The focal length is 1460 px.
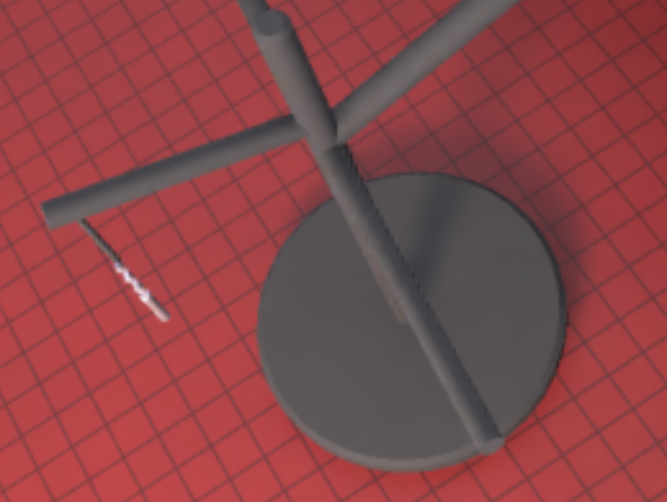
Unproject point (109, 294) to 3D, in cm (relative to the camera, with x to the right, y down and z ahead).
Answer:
(-10.9, 2.1, 71.8)

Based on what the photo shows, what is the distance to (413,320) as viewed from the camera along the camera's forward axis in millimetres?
457

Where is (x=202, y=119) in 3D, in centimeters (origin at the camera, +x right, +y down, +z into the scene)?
(-6.7, -6.7, 74.5)

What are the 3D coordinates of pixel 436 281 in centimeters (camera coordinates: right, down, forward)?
(4.7, 1.4, 67.0)

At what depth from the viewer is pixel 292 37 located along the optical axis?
44.0cm

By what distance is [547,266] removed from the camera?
0.661 metres

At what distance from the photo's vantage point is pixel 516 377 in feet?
2.115

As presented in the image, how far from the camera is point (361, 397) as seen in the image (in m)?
0.656

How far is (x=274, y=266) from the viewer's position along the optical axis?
690mm

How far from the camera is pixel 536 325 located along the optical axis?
0.651m

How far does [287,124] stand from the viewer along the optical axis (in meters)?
0.487

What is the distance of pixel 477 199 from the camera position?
0.681 metres
